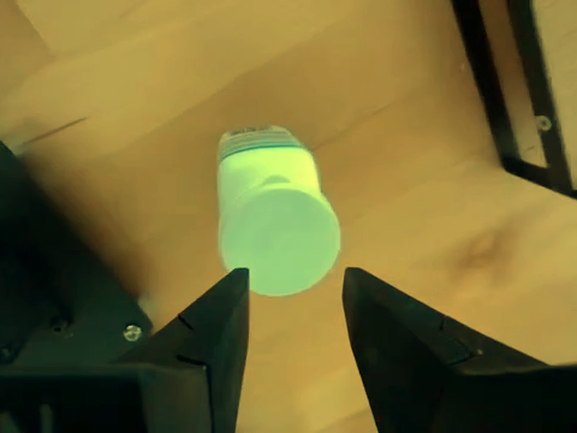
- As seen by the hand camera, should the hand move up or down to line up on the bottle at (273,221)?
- up
